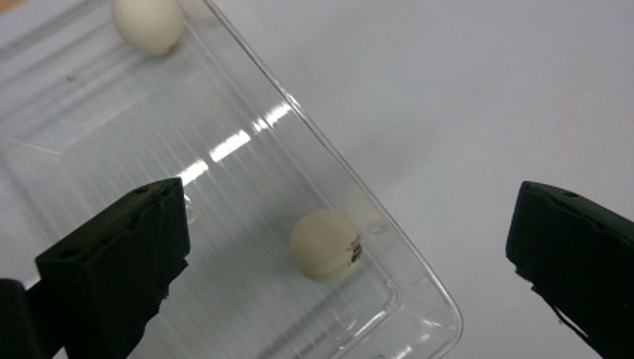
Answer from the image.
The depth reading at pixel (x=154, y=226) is 72 mm.
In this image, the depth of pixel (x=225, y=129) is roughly 213 mm.
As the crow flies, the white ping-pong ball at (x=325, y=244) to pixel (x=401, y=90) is 124 mm.
